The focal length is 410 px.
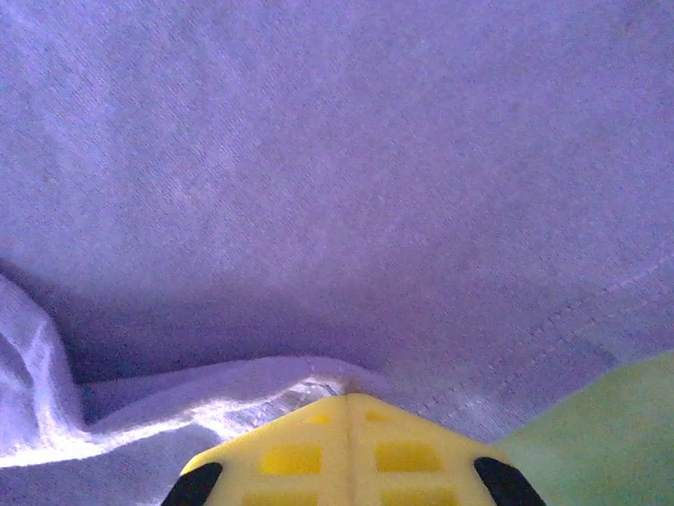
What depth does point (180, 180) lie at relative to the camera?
84 mm

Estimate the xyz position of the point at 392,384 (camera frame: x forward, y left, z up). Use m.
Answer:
(0.105, -0.013, -0.033)

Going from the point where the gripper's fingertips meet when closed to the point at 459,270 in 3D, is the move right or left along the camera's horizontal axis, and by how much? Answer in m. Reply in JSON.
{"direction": "right", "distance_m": 0.026}

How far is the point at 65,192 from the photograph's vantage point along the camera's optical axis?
8.4 centimetres

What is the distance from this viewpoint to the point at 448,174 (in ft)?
0.281

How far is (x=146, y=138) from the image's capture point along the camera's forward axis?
0.081 metres

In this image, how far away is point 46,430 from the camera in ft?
0.275

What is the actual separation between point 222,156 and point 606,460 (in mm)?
133

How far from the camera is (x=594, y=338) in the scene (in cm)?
10.2

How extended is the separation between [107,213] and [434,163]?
6.9 cm

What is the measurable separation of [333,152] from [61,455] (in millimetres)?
87

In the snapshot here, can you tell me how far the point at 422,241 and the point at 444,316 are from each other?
2.0 cm

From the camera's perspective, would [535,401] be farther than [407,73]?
Yes

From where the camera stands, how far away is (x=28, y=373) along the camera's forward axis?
88 mm

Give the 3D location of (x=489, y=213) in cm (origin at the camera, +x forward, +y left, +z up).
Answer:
(8.9, -3.2, 0.9)

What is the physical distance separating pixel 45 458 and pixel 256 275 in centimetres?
5.9

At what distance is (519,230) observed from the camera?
91mm

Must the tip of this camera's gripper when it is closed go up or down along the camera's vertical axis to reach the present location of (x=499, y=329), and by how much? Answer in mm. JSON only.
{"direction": "up", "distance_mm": 18}

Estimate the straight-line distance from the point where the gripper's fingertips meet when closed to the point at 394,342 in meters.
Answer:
0.020

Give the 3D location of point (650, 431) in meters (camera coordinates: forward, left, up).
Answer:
(0.114, -0.087, -0.050)

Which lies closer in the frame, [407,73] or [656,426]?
[407,73]

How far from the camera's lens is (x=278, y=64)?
0.252 ft

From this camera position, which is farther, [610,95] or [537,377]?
[537,377]

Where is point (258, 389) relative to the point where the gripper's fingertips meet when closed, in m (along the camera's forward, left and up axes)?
(0.002, 0.021, 0.005)

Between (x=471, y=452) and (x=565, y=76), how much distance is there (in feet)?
0.235
